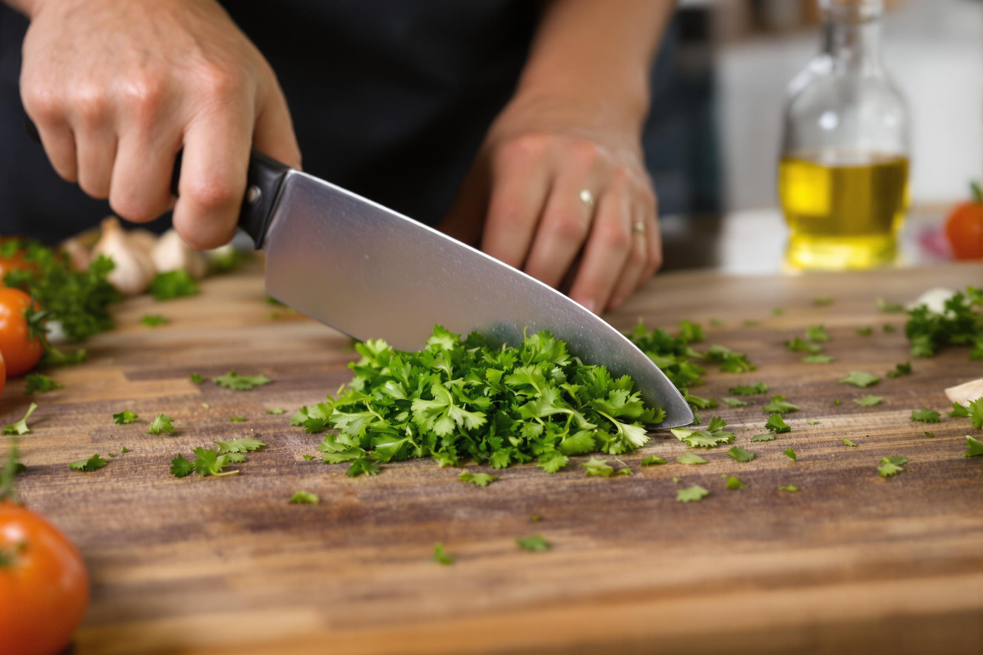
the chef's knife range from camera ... 56.0 cm
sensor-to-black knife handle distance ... 57.3 cm
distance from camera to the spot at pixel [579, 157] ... 64.4 cm
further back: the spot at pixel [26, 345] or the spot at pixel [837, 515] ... the spot at pixel [26, 345]
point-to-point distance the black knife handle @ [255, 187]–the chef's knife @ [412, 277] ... 7.9 cm
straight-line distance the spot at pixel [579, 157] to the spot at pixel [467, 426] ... 20.0 cm
